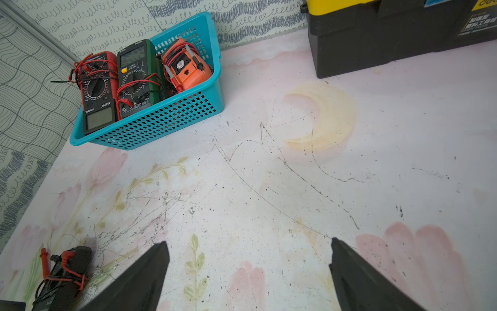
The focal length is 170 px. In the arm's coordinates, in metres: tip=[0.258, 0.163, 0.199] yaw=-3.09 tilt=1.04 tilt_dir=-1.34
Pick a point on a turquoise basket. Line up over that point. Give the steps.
Turquoise basket: at (161, 121)
Where the gripper would land: (286, 261)
Error right in the picture ≈ -0.231 m
Error up in the picture ≈ 0.241 m
Picture right, in the arm's axes = (cos(yaw), sin(yaw)) = (cos(-3.09), sin(-3.09)) = (-0.999, -0.052)
Picture up, in the arm's axes = (-sin(yaw), cos(yaw)) = (0.052, -0.999)
Move = error right · picture right + error up · picture up = -0.231 · (-0.999, -0.052) + 0.241 · (0.052, -0.999) = (0.243, -0.229) m
Target = tip + move = (0.258, 0.163) + (0.243, -0.229) = (0.501, -0.066) m
Distance to move = √(0.243² + (-0.229)²) = 0.334 m
Lined up already (within 0.02 m)? 0.334 ≥ 0.02, so no
